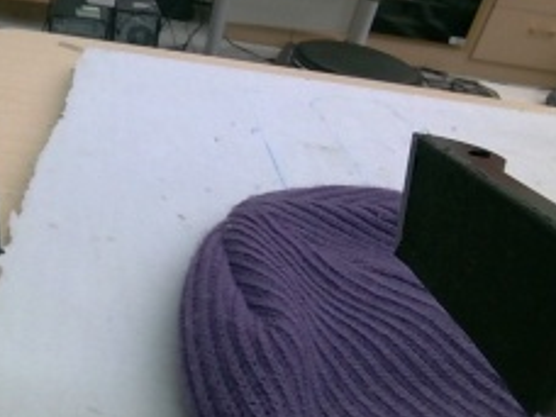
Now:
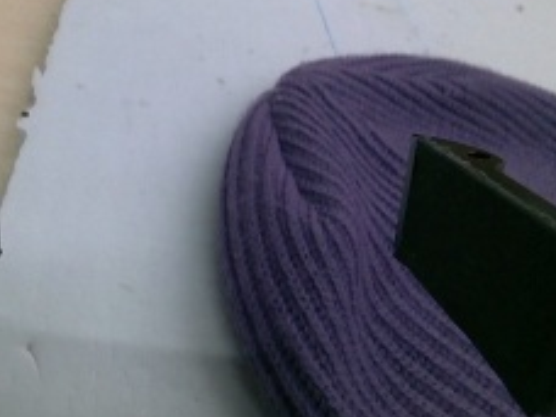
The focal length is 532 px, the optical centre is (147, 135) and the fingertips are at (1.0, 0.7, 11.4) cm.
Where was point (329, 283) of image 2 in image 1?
[277, 387]
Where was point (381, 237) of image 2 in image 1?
[328, 347]
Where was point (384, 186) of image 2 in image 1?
[327, 300]
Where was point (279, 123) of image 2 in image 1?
[229, 247]
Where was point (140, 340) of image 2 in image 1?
out of view
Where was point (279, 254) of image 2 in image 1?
[230, 363]
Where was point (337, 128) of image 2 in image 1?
[282, 250]
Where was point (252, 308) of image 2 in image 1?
out of view
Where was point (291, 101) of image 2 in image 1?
[240, 228]
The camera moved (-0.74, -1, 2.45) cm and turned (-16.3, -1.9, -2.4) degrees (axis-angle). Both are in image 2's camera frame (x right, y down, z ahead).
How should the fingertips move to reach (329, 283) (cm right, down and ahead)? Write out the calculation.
In image 1: (277, 387)
Lens distortion: small
Corrected for the turn = (277, 387) rotated by (16.3, 1.9, 2.4) degrees = (277, 226)
Disparity in y = 226 - 283 = -57 px
Pixels from centre = 226 - 135 = 91 px
Depth = (focal length × move down - pixels from centre × move ahead) / disparity = (532 × (-1) - 91 × 2.45) / (-57) = (-532 - 222.95) / (-57) = -754.95 / (-57) = 13.2 cm
Right of the camera = (x - centre x) × depth / focal length = (329 - 147) × 13.2 / 532 = 4.5 cm
Down from the camera = (y - centre y) × depth / focal length = (283 - 135) × 13.2 / 532 = 3.7 cm
From the fingertips = (right, down, depth) - fingertips = (4.5, 3.7, 13.2) - (1.0, 0.7, 11.4) = (3.5, 3.0, 1.8) cm
Between the fingers? no
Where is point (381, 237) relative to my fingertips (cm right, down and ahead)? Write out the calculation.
In image 1: (328, 347)
Lens distortion: small
Corrected for the turn = (328, 347) rotated by (16.3, 1.9, 2.4) degrees = (329, 194)
Disparity in x = 329 - 381 = -52 px
Pixels from centre = 329 - 147 = 182 px
Depth = (focal length × move right - pixels from centre × move ahead) / disparity = (532 × (-0.74) - 182 × 2.45) / (-52) = (-393.68 - 445.9) / (-52) = -839.58 / (-52) = 16.1 cm
Right of the camera = (x - centre x) × depth / focal length = (381 - 147) × 16.1 / 532 = 7.1 cm
Down from the camera = (y - centre y) × depth / focal length = (237 - 135) × 16.1 / 532 = 3.1 cm
From the fingertips = (right, down, depth) - fingertips = (7.1, 3.1, 16.1) - (1.0, 0.7, 11.4) = (6.1, 2.4, 4.7) cm
Between the fingers? no
